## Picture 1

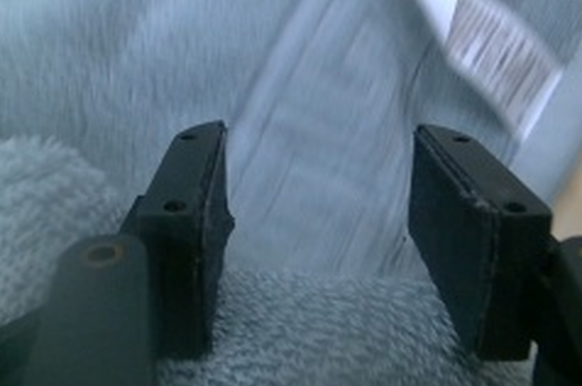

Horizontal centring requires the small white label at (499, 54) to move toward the left.
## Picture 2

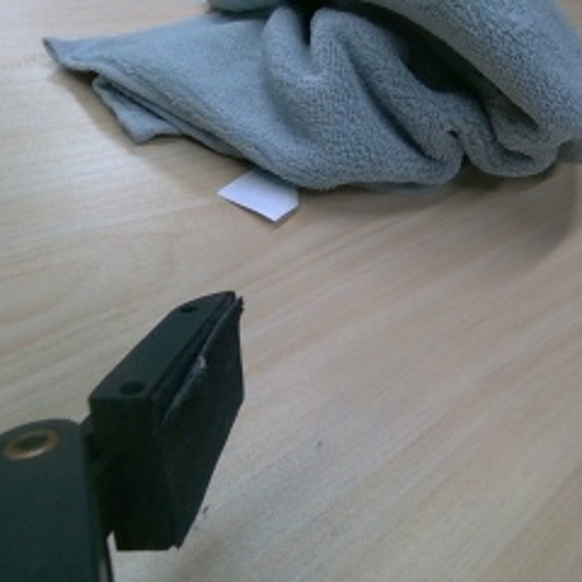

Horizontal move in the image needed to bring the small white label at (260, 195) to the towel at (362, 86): right.
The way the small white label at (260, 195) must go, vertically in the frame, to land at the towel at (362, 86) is up.
